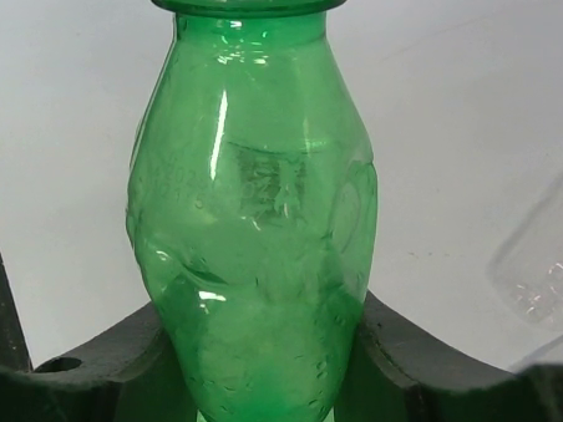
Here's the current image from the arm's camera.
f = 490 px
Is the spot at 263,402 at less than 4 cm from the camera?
no

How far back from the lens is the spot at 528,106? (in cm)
47.9 cm

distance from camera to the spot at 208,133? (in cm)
8.0 cm

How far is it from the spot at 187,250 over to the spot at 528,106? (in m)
0.483 m

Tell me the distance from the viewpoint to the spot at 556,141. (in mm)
471 mm

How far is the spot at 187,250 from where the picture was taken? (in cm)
8.6 cm

